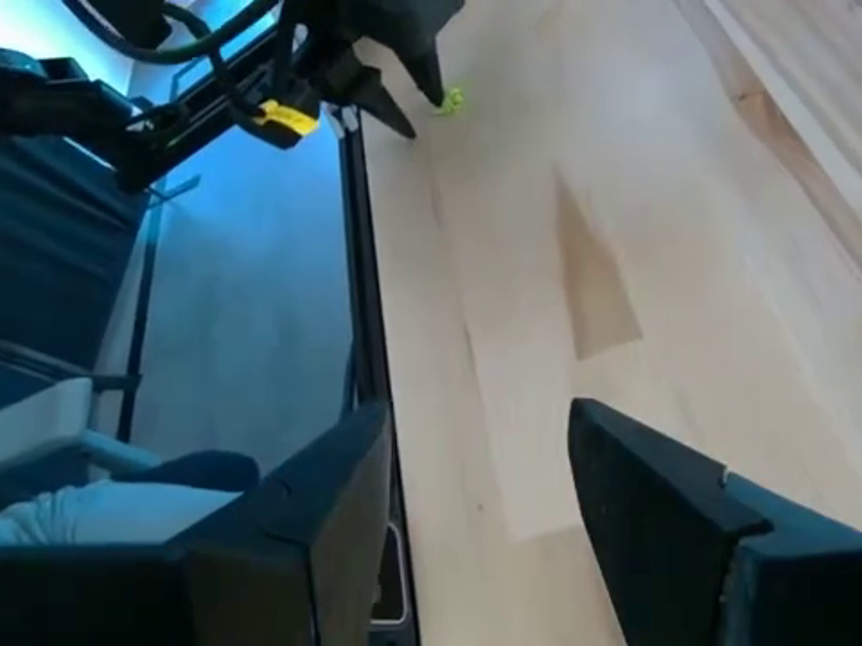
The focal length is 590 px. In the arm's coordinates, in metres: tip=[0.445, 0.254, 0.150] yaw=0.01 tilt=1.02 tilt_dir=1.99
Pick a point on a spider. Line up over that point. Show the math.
Spider: at (453, 101)
Going straight down, the gripper lands at: (682, 544)
Offset right in the image ≈ -0.086 m
Offset up in the image ≈ 0.291 m
Image right, in the arm's axes = (cos(yaw), sin(yaw)) = (cos(0.01), sin(0.01)) = (1.000, 0.010)
Image up, in the arm's axes = (-sin(yaw), cos(yaw)) = (-0.010, 1.000)
Move = offset right · image right + offset up · image up = -0.086 · (1.000, 0.010) + 0.291 · (-0.010, 1.000) = (-0.089, 0.290) m
Target = tip + move = (0.445, 0.254) + (-0.089, 0.290) = (0.356, 0.544) m
Length of the move = √((-0.089)² + 0.290²) = 0.303 m
Already lined up (within 0.02 m)? 0.303 ≥ 0.02, so no
